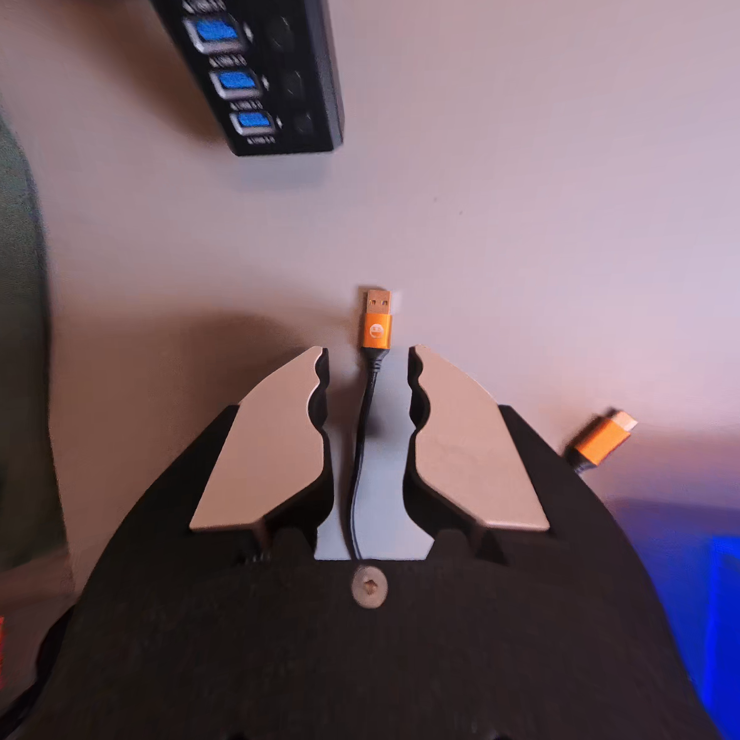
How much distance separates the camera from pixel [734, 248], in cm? Around 13.7cm.
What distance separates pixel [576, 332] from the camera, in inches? It's roughly 5.8in from the lens.
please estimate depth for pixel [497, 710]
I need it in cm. Roughly 3.8cm.
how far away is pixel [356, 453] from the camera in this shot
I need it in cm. 16.4cm from the camera.
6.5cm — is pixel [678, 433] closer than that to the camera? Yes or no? No.
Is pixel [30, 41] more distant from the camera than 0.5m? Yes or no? No.
